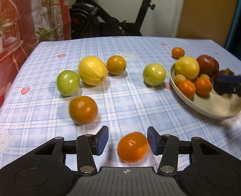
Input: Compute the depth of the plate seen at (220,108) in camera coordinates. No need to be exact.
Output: Estimated at 22 cm.
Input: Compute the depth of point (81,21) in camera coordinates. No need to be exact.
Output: Estimated at 97 cm.
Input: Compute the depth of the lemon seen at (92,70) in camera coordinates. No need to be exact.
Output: Estimated at 22 cm.
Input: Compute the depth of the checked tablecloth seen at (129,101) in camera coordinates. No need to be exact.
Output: Estimated at 23 cm.
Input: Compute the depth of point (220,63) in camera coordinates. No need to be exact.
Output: Estimated at 37 cm.
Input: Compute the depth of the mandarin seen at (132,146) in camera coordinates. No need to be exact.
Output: Estimated at 14 cm.
